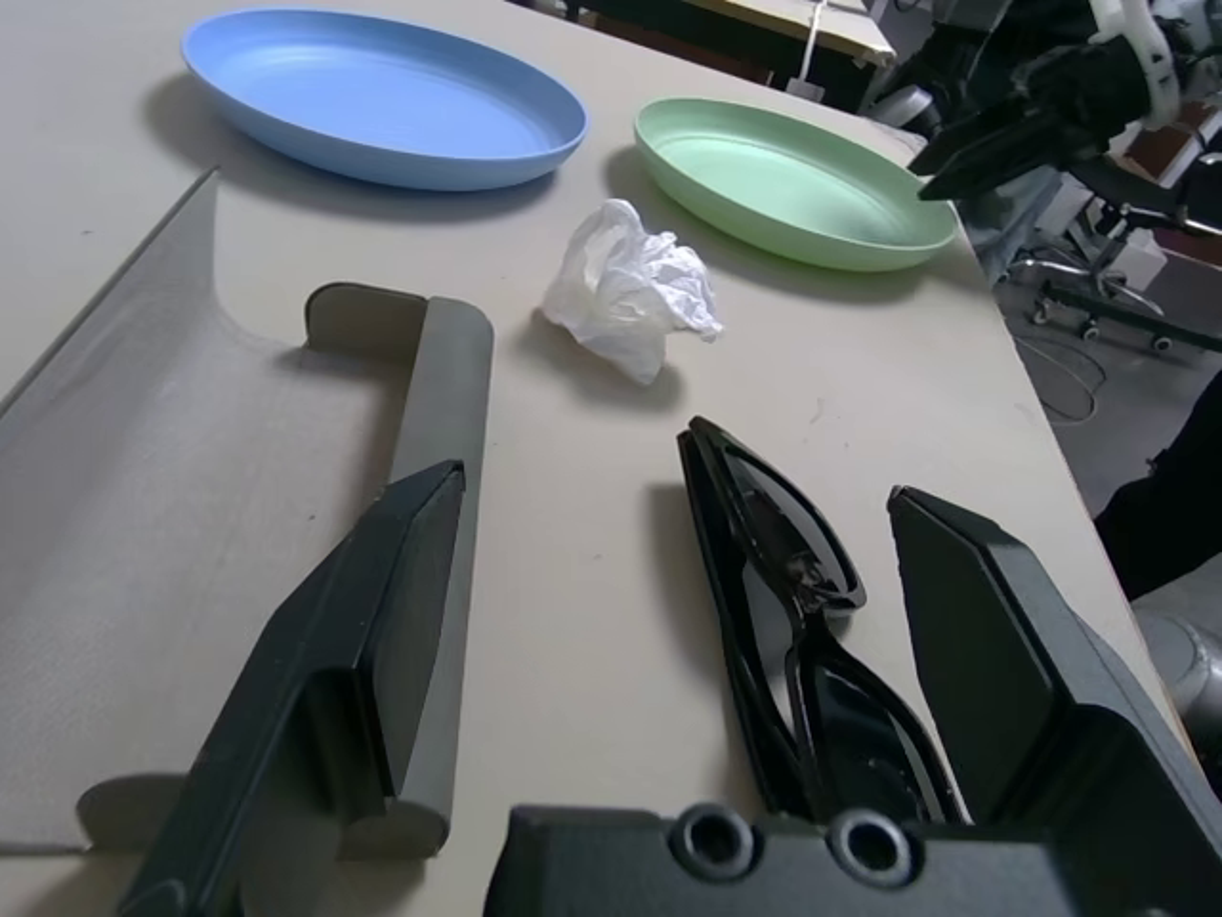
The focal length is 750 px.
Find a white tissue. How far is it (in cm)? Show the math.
Pixel: (631, 287)
Opposite edges: (568, 249), (686, 330)
Apparent size = sqrt((686 - 568)^2 + (330 - 249)^2) = 143 px
Physical size ≈ 5.1 cm
Distance from the camera = focal length * physical size / apparent size = 750 * 5.1 / 143 = 26.7 cm
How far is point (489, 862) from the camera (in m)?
0.14
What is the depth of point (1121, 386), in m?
2.66
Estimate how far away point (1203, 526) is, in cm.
137.9
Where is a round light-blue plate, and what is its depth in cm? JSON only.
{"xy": [363, 96], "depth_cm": 38.8}
